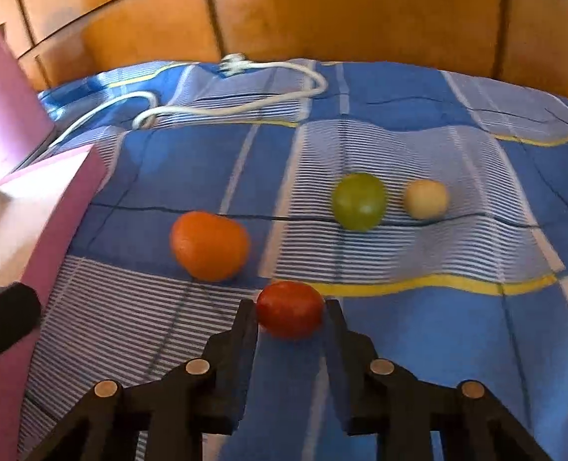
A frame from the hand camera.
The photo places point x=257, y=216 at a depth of 19.1 centimetres.
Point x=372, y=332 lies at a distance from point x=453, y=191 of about 11.3 centimetres.
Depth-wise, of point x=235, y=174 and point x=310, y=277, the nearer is point x=310, y=277.
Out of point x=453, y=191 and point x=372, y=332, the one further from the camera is point x=453, y=191.
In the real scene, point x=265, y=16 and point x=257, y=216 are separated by 30.2 centimetres, point to point.
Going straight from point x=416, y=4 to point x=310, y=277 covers 36.1 centimetres.
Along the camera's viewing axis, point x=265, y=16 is 32.8 centimetres out.
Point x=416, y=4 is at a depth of 27.7 centimetres.
